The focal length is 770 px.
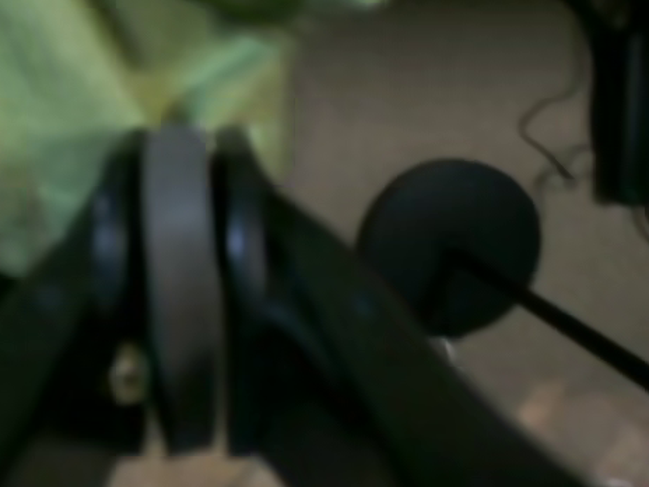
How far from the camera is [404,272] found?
992 mm

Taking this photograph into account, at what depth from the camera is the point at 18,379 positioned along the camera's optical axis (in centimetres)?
6.9

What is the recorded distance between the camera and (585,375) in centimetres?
110.6

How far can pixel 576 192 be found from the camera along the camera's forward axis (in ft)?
3.436

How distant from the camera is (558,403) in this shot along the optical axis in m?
1.104

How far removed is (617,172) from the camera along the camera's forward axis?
1011mm

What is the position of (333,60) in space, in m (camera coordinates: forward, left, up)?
(0.930, -0.007, 0.218)

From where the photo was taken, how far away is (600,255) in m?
1.079

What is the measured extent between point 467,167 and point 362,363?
3.064 feet

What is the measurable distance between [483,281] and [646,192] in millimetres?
223

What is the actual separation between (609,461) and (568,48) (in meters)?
0.571

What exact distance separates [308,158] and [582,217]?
1.227ft

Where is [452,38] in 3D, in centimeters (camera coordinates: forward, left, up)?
(95.7, -14.8, 24.7)

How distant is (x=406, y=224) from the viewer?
0.979 meters

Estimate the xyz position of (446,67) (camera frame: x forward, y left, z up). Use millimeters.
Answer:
(965, -143, 213)

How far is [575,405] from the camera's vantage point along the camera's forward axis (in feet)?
3.646
